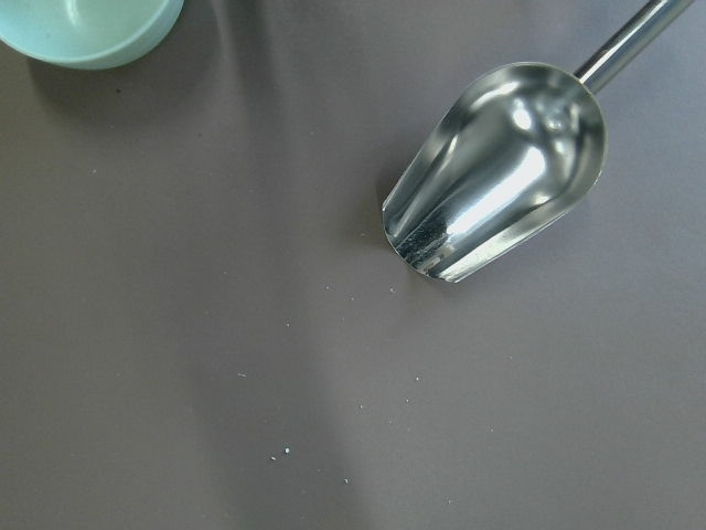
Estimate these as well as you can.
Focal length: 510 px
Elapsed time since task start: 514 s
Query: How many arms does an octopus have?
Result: Eight arms
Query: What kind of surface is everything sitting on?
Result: A smooth, plain grey-brown surface
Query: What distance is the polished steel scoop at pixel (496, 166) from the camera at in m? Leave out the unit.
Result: 0.320
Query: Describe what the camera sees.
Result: A shiny metal scoop lies on a plain grey-brown surface scattered with small white crumbs, with part of a pale mint-green bowl-like container at the top left.
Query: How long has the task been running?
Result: 514 s
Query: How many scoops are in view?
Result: There is one scoop.
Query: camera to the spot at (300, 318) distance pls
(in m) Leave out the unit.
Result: 0.350
